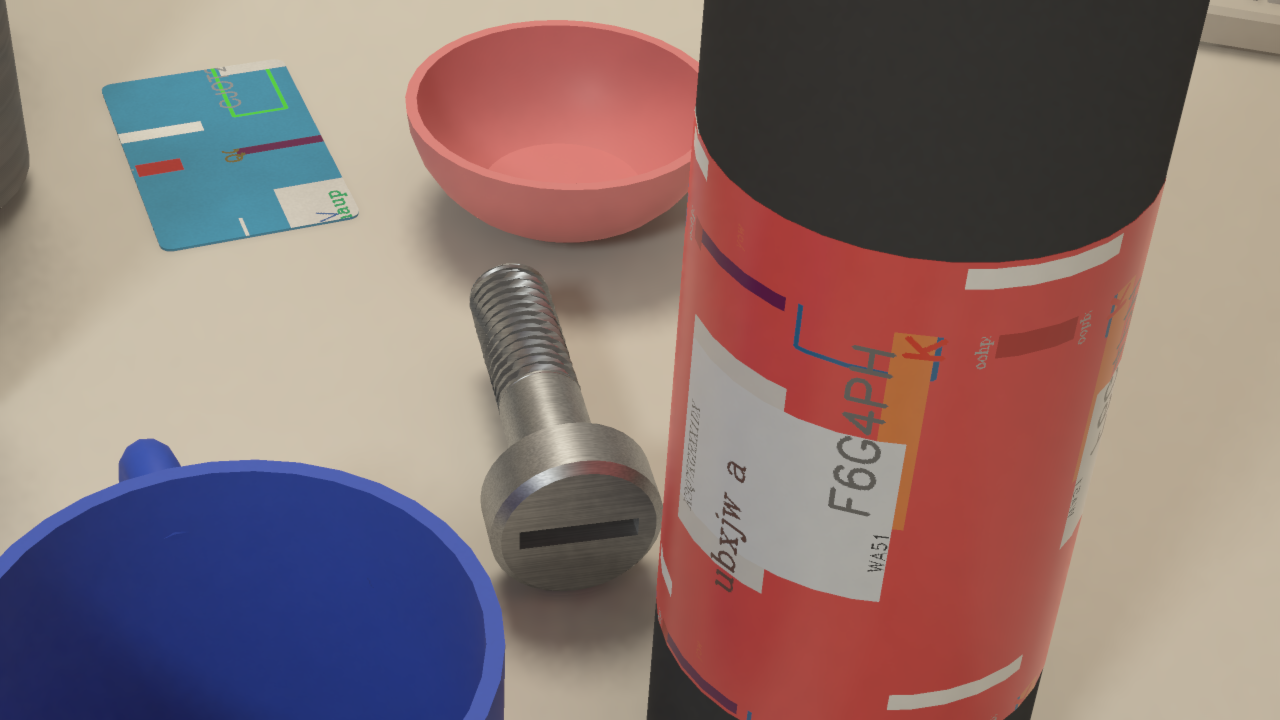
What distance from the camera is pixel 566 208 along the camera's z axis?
53.2 centimetres

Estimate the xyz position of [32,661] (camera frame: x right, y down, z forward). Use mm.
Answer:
(-103, 51, 356)

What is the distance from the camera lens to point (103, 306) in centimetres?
53.3

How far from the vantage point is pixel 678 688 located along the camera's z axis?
397mm

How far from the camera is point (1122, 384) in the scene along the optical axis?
0.530 m

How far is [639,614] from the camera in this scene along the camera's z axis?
45.9 cm

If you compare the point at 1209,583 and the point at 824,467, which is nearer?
the point at 824,467

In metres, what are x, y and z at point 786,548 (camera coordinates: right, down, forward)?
(0.025, 0.032, 0.353)

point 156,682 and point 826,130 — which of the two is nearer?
point 826,130

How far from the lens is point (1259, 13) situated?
65.6 centimetres

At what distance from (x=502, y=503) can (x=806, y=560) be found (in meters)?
0.106

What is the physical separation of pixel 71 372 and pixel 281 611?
15.4 centimetres

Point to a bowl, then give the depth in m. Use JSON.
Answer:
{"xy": [557, 127], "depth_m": 0.597}

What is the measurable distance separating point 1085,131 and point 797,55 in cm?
4.2

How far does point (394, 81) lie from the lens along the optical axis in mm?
624

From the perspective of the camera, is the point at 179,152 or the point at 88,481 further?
the point at 179,152

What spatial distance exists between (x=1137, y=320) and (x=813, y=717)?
21.6 centimetres

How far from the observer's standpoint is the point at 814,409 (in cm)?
33.3

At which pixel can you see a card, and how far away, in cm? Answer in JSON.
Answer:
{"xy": [226, 155], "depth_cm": 58.8}
